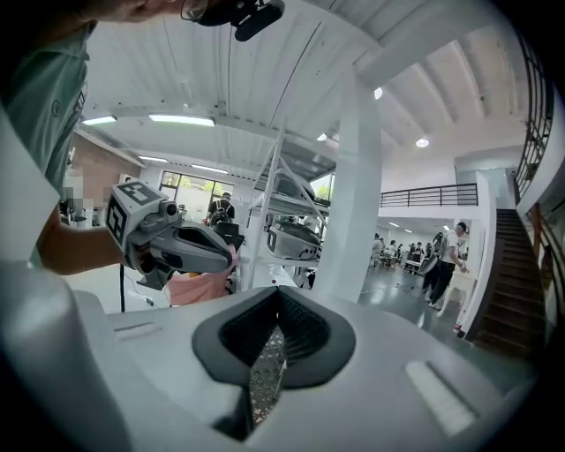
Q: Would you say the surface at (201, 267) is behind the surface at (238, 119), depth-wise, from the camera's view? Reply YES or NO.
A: NO
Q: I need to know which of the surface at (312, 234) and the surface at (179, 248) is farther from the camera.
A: the surface at (312, 234)
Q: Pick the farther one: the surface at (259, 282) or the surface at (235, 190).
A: the surface at (235, 190)
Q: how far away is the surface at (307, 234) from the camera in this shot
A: about 1009 millimeters
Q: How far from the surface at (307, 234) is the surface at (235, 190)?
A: about 5108 millimeters
